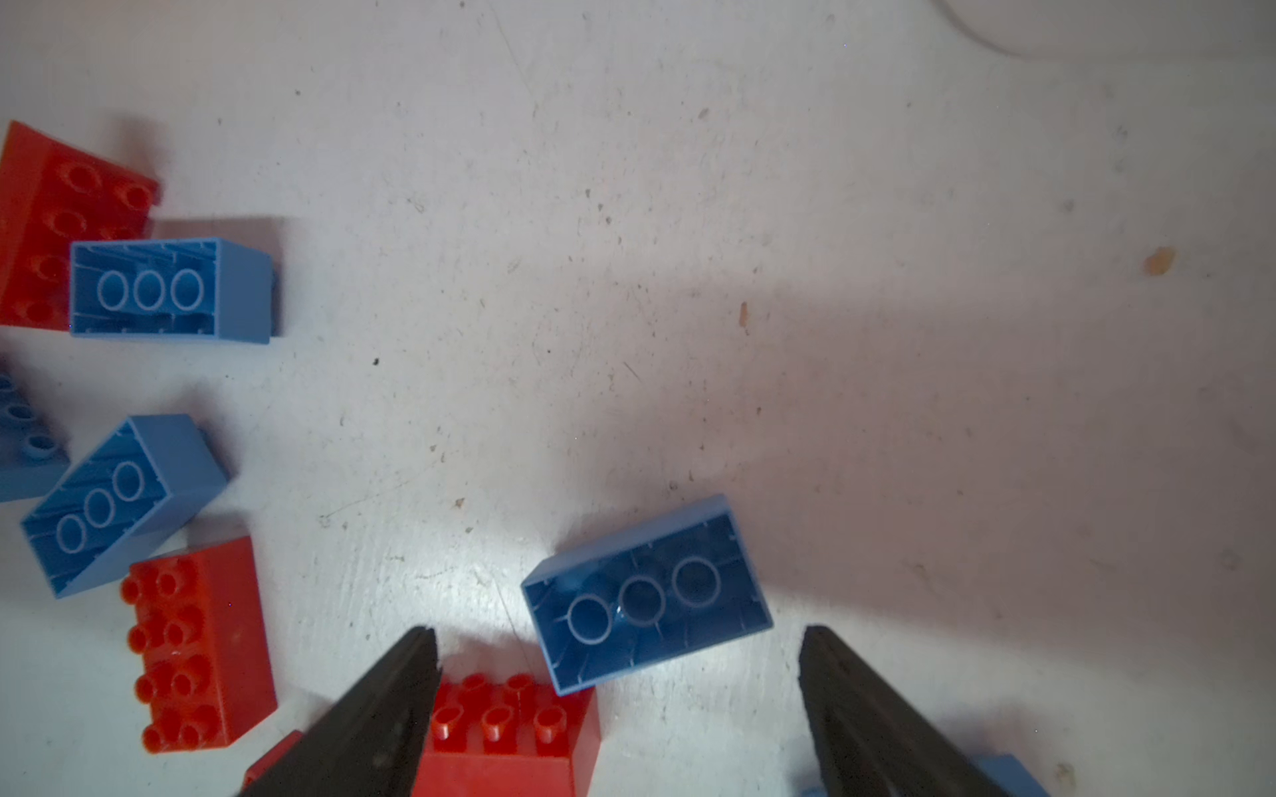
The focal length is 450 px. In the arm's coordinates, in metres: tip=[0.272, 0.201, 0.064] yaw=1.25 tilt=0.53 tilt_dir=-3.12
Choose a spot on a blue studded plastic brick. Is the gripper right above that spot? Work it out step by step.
Blue studded plastic brick: pixel (653, 593)
Spot straight below the gripper: (633, 583)
Gap right in the image ≈ 0.005 m
Gap up in the image ≈ -0.003 m
Image right, in the arm's axes = (cos(yaw), sin(yaw)) = (cos(1.25), sin(1.25)) = (0.315, 0.949)
Image up, in the arm's axes = (-sin(yaw), cos(yaw)) = (-0.949, 0.315)
Move = gap right · image right + gap up · image up = 0.005 · (0.315, 0.949) + (-0.003) · (-0.949, 0.315) = (0.004, 0.004) m
New position = tip + move = (0.272, 0.201) + (0.004, 0.004) = (0.276, 0.205) m
Distance to move = √(0.004² + 0.004²) = 0.006 m
Lined up (within 0.02 m)? 0.006 < 0.02, so yes
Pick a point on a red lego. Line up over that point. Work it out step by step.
Red lego: pixel (206, 687)
Spot straight below the gripper: (633, 583)
Gap right in the image ≈ -0.150 m
Gap up in the image ≈ -0.043 m
Image right, in the arm's axes = (cos(yaw), sin(yaw)) = (cos(1.25), sin(1.25)) = (0.315, 0.949)
Image up, in the arm's axes = (-sin(yaw), cos(yaw)) = (-0.949, 0.315)
Move = gap right · image right + gap up · image up = -0.150 · (0.315, 0.949) + (-0.043) · (-0.949, 0.315) = (-0.006, -0.156) m
New position = tip + move = (0.272, 0.201) + (-0.006, -0.156) = (0.266, 0.045) m
Distance to move = √((-0.006)² + (-0.156)²) = 0.156 m
Already lined up (within 0.02 m)? 0.156 ≥ 0.02, so no
